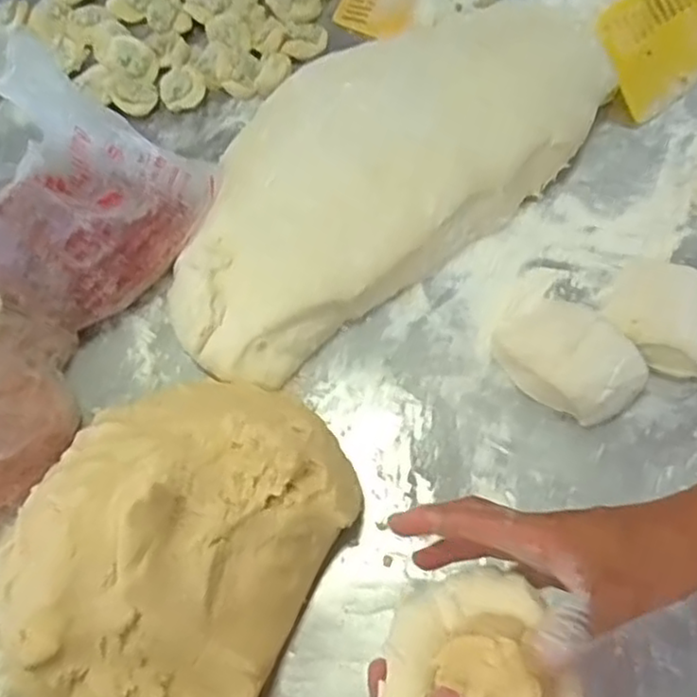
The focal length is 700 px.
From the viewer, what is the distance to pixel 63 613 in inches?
18.64

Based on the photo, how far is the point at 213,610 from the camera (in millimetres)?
499

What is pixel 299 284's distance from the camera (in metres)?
0.64

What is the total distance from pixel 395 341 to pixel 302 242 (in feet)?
0.42

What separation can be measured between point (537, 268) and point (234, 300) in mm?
292

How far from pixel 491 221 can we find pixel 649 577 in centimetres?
39.8

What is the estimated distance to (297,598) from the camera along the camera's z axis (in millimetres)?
522

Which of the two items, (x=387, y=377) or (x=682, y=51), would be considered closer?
(x=387, y=377)

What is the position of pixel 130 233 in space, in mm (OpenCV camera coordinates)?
(-198, -105, 651)

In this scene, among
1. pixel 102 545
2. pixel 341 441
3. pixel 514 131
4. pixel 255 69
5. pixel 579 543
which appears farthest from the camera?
pixel 255 69

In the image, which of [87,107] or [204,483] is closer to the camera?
[204,483]

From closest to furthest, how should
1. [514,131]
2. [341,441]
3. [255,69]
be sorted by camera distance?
1. [341,441]
2. [514,131]
3. [255,69]

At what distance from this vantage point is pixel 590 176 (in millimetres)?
722

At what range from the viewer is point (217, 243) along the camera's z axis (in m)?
0.67

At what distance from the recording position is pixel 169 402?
0.58 metres

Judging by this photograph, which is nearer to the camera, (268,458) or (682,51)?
(268,458)

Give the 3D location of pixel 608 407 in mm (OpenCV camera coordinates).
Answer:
(220, 50, 584)

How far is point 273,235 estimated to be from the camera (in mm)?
660

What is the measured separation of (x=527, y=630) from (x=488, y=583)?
3.8cm

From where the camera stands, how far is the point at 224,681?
0.49 meters

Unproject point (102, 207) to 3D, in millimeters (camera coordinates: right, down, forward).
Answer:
(-231, -133, 673)

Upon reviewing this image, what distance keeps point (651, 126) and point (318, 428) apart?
1.592 ft

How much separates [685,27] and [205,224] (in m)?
0.56
